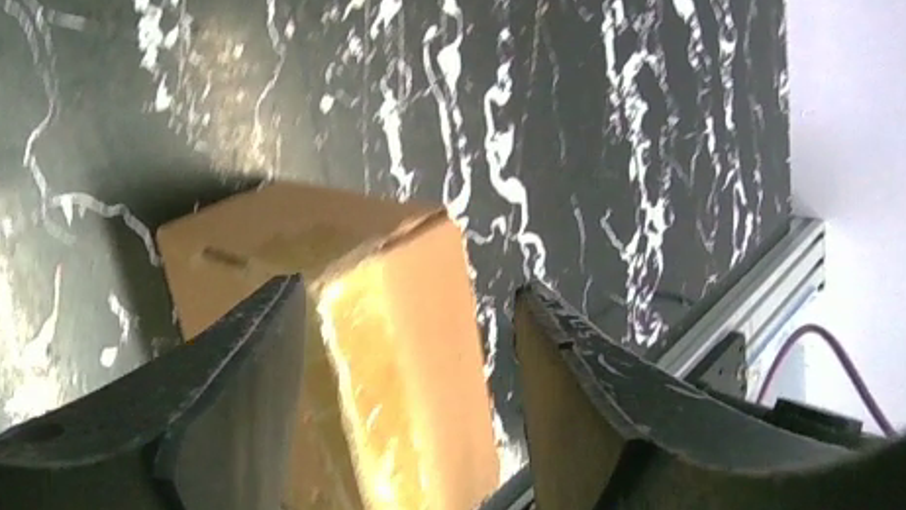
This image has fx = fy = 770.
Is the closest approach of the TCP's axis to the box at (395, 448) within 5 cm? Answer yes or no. No
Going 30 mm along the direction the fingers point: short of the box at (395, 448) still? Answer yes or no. No
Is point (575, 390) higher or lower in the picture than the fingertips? Lower
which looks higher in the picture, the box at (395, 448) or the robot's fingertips The robot's fingertips
